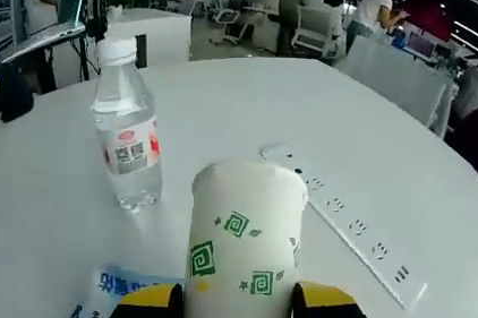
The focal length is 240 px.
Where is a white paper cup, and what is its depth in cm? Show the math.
Location: (250, 203)
Opposite edges: (188, 253), (296, 261)
Span in pixels = √((296 − 188)² + (261 − 253)²) = 108 px
Actual span ≈ 5.1 cm
Depth = focal length × actual span ÷ span in pixels = 240 × 5.1 ÷ 108 = 11.3 cm
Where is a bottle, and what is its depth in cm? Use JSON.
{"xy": [125, 118], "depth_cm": 18.3}
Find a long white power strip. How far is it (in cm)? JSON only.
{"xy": [333, 199], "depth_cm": 32.5}
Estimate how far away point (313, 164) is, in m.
0.376
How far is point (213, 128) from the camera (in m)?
0.420
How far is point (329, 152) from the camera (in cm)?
40.8
